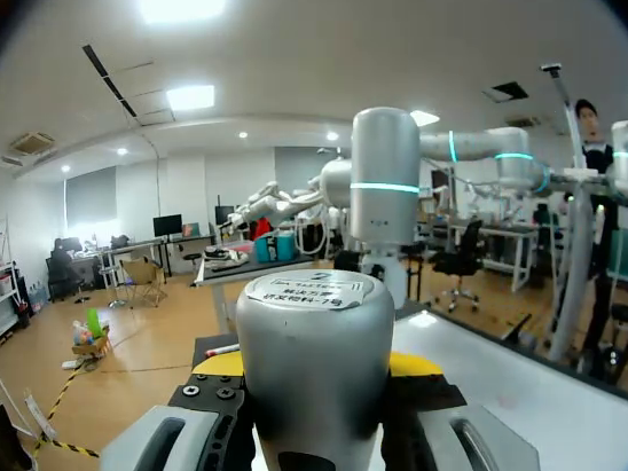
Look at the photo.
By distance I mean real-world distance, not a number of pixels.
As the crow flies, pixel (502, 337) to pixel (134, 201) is 5.93 m.
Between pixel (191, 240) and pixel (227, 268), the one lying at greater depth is pixel (191, 240).
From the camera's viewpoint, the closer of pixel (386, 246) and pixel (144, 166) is pixel (386, 246).
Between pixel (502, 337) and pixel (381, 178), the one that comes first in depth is pixel (381, 178).
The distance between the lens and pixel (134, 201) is 3.88 m.
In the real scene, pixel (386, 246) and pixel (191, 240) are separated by 4.52 m, point to point.
